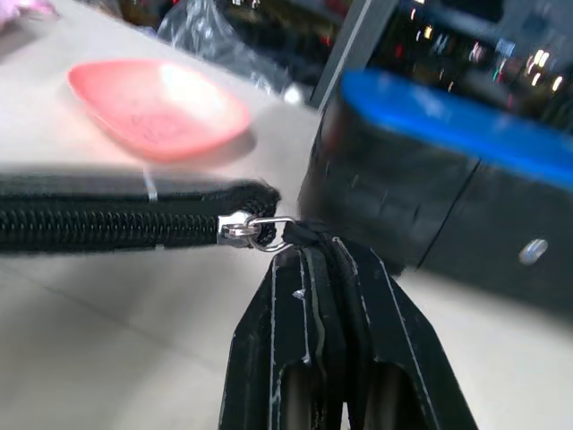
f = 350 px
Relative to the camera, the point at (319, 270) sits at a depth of 2.9 inches.
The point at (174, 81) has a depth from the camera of 15.6 inches.
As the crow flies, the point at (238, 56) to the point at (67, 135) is 24.9 inches.
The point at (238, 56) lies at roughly 33.8 inches from the camera.
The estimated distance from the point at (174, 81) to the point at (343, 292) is 15.3 inches.
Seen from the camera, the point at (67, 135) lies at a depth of 12.5 inches.
